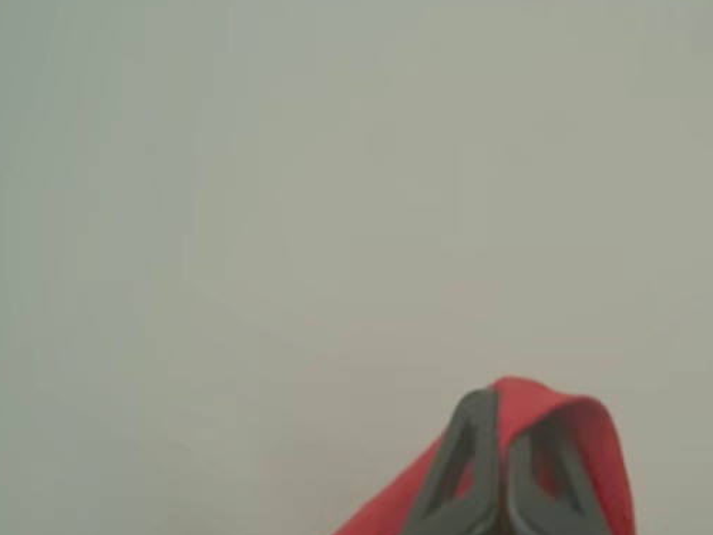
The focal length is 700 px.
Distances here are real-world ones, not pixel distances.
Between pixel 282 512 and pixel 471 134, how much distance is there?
0.282 m

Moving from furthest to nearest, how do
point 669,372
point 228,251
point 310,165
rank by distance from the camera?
1. point 228,251
2. point 310,165
3. point 669,372

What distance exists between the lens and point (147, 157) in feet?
1.793

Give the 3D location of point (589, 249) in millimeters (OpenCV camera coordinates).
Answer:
(116, -11, 343)

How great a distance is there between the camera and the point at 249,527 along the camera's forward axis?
51.1 centimetres

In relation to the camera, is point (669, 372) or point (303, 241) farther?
point (303, 241)

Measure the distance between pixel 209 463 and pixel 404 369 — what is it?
203mm

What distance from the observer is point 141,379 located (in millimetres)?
591

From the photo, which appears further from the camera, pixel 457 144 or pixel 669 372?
pixel 457 144

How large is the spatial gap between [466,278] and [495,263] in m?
0.022

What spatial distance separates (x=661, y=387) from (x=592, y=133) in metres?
0.139

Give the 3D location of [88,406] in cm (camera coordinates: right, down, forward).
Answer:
(-21.5, 11.6, 62.6)

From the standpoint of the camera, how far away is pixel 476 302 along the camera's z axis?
39.6cm

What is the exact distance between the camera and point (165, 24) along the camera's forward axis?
1.703ft

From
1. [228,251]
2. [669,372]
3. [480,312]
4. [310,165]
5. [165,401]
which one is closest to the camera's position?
[669,372]

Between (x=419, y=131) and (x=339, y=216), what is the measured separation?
0.252ft

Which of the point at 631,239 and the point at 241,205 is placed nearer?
the point at 631,239

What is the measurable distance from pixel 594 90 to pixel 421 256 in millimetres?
138

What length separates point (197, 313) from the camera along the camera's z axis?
1.793 feet

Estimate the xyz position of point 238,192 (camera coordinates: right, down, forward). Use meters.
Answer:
(-0.074, -0.047, 0.508)

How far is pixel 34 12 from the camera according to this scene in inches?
23.00

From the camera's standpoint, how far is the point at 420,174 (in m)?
0.431

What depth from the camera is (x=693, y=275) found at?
299 mm
